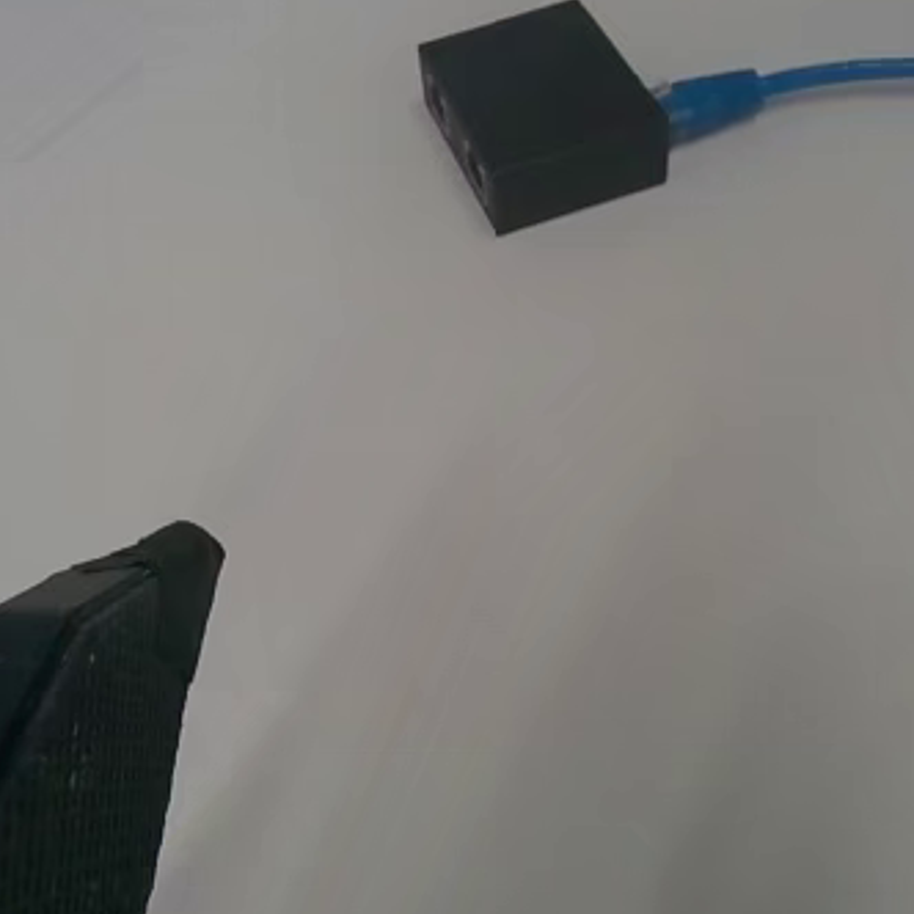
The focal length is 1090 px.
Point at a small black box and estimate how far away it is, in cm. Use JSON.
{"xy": [554, 128], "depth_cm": 24.3}
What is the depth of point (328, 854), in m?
0.17
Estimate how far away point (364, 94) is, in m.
0.28
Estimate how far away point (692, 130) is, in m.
0.26
